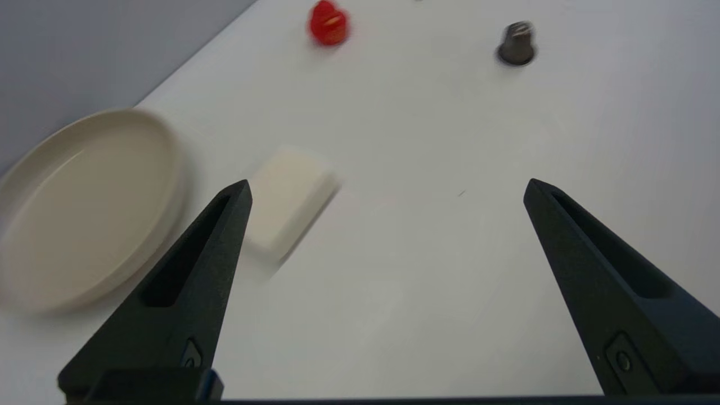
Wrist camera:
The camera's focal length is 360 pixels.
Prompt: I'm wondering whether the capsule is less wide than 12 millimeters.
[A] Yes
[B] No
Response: B

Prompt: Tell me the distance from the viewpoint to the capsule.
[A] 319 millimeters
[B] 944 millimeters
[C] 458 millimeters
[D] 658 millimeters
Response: A

